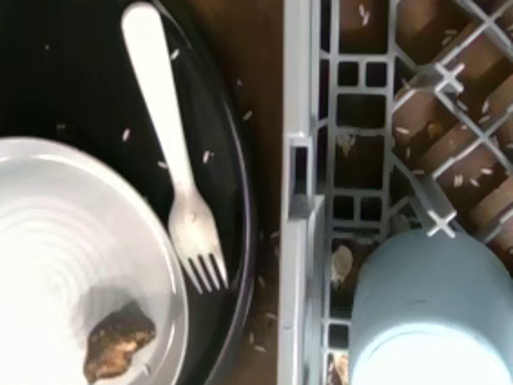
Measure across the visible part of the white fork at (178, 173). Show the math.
Real size ≈ 15.9 cm
Edge pixels: (138, 2), (206, 288)
Apparent size = √((206 - 138)² + (288 - 2)²) = 294 px
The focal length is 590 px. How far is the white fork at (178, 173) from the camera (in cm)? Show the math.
Depth = focal length · real size / apparent size = 590 · 15.9 / 294 = 31.9 cm
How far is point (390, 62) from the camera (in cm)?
28.6
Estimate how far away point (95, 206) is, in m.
0.33
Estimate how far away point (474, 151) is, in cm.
29.3
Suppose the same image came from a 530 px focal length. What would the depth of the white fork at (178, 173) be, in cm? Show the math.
Depth = focal length · real size / apparent size = 530 · 15.9 / 294 = 28.7 cm
